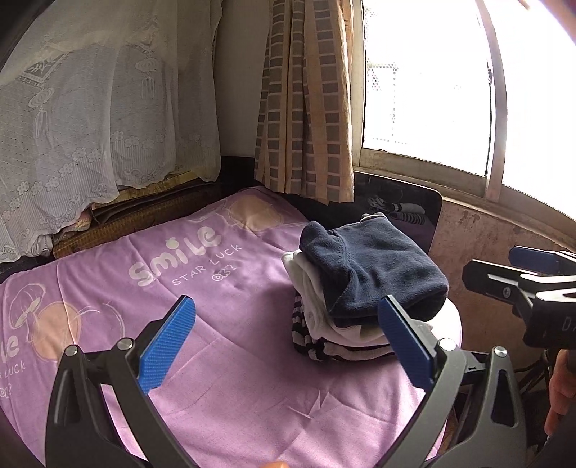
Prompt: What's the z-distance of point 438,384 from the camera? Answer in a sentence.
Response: The distance from the camera to point 438,384 is 4.5 centimetres.

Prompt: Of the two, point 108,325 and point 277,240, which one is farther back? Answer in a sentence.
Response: Ranking point 108,325 and point 277,240 by depth, the farther comes out as point 277,240.

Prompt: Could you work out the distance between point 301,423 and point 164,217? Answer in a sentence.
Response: Going straight from point 301,423 to point 164,217 covers 73.2 centimetres.

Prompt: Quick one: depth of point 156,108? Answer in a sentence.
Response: In this image, the depth of point 156,108 is roughly 55.2 centimetres.

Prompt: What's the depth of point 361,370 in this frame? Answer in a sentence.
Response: Measured from the camera, point 361,370 is 24.3 centimetres away.

